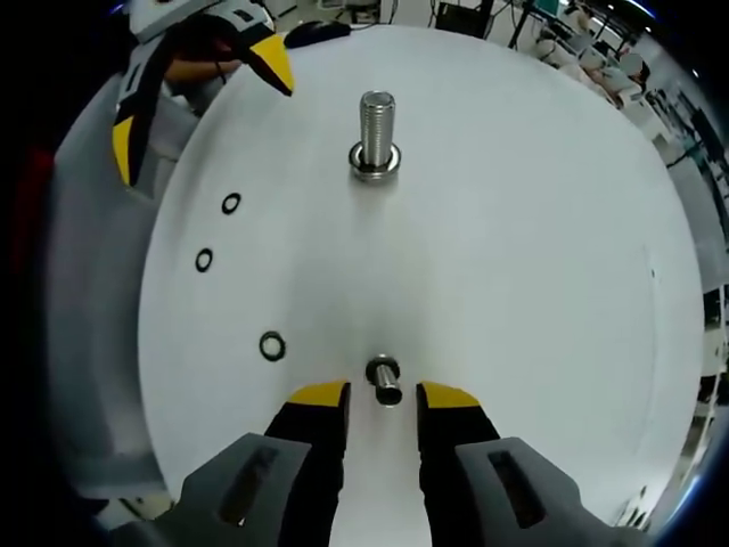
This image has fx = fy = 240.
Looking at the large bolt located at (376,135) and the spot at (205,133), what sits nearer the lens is the large bolt located at (376,135).
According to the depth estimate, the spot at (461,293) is 15 centimeters from the camera.
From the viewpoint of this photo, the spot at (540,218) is 16 centimeters away.
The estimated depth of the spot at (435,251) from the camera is 15 centimeters.
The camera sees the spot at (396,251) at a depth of 15 centimeters.
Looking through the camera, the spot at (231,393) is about 13 centimeters away.
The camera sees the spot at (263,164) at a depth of 17 centimeters.
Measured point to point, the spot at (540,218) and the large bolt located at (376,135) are 15 centimeters apart.
